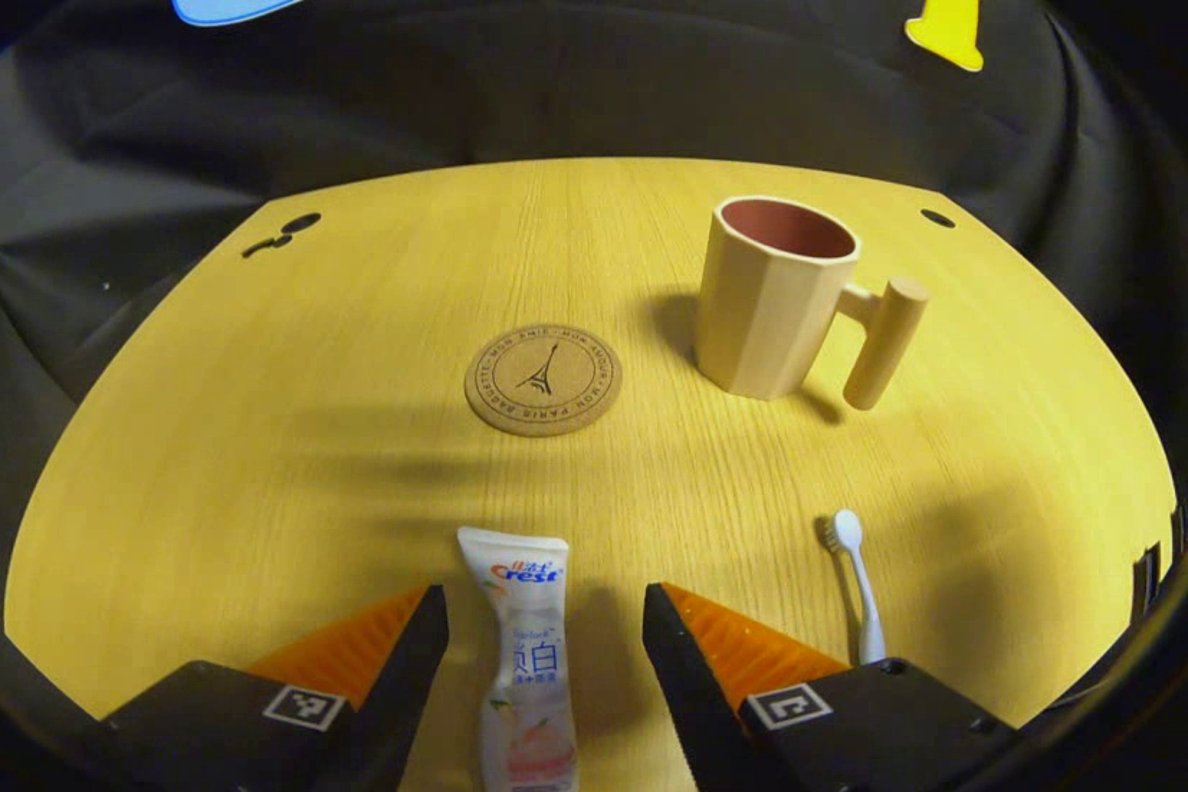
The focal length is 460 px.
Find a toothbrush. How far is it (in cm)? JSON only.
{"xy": [843, 532], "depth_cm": 17.2}
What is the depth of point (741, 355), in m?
0.230
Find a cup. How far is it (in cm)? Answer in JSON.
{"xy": [780, 283], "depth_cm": 18.7}
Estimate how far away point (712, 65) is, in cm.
38.6
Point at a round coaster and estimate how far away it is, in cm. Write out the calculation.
Location: (542, 374)
Edge pixels: (465, 380), (619, 380)
Size in pixels = 619 - 465 = 154 px
Real size ≈ 9.1 cm
Depth = focal length × real size / size in pixels = 460 × 9.1 / 154 = 27.2 cm
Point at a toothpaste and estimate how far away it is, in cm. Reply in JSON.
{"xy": [518, 564], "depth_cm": 18.0}
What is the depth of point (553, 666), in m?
0.145
